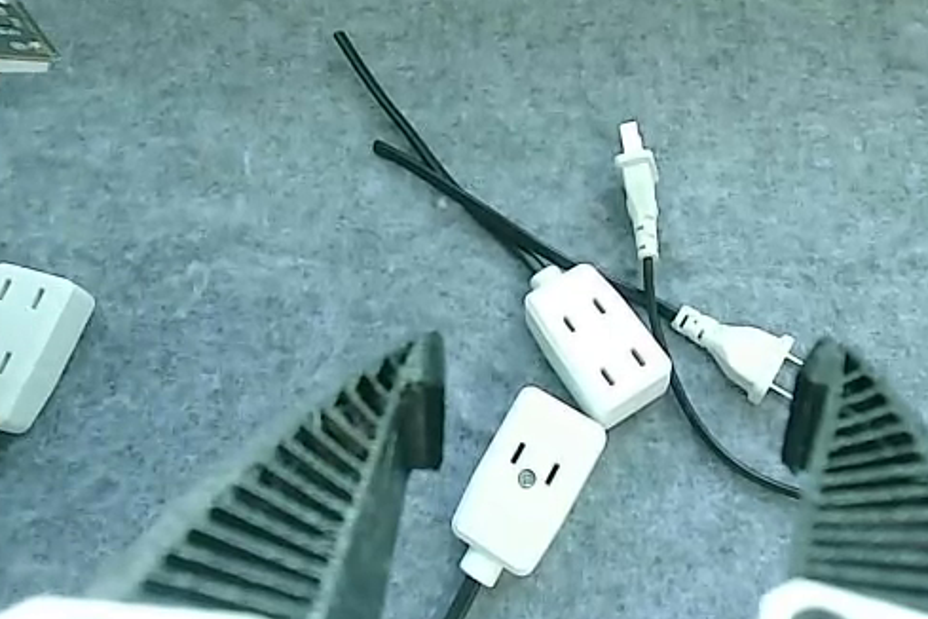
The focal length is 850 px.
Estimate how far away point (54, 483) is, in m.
0.258
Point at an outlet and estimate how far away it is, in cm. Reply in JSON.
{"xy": [8, 354], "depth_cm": 26.0}
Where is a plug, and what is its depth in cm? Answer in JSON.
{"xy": [539, 458], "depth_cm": 24.8}
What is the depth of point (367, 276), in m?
0.295
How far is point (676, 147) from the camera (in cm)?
32.7
